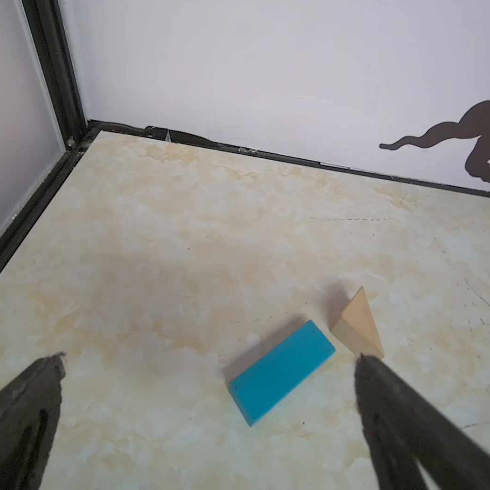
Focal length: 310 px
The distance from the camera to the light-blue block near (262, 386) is 9 in.
